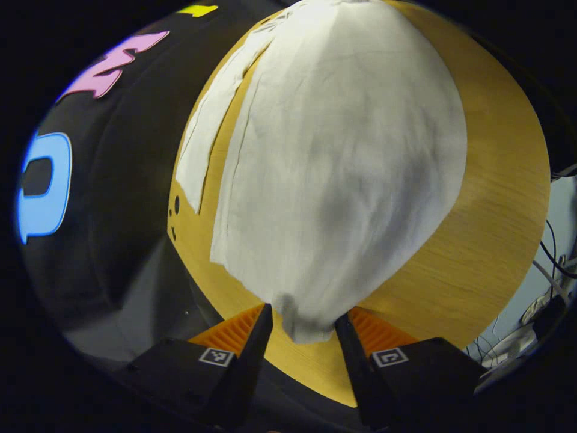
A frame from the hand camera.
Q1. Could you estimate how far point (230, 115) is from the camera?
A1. Roughly 28.4 centimeters from the viewpoint.

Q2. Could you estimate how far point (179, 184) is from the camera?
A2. Roughly 48.8 centimeters from the viewpoint.

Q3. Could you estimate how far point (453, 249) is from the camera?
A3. Roughly 8.3 centimeters from the viewpoint.

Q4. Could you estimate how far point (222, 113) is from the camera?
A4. Roughly 30.7 centimeters from the viewpoint.

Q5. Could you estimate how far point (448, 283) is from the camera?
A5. Roughly 8.3 centimeters from the viewpoint.

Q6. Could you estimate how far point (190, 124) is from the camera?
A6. Roughly 43.6 centimeters from the viewpoint.

